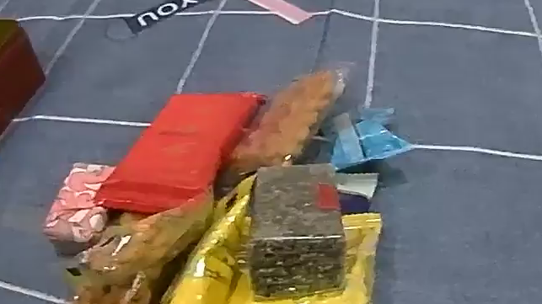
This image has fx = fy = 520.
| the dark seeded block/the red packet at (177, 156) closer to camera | dark seeded block |
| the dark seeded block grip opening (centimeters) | 3.4 |
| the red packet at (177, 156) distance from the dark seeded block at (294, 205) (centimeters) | 9.1 |
